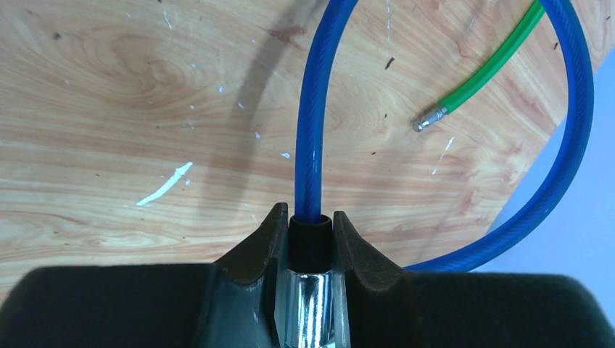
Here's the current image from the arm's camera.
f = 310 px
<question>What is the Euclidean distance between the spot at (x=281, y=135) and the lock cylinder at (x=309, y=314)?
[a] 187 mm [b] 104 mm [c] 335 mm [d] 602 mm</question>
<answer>[b]</answer>
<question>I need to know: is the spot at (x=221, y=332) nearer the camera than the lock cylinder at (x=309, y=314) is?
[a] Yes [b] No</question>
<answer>[a]</answer>
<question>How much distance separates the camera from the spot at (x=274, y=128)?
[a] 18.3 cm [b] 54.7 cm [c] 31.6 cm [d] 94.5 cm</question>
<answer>[a]</answer>
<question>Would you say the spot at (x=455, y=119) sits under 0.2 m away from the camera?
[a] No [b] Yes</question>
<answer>[a]</answer>
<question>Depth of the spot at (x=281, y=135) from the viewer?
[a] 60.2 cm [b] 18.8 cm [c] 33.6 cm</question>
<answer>[b]</answer>
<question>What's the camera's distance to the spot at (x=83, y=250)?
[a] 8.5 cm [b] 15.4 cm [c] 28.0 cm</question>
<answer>[b]</answer>
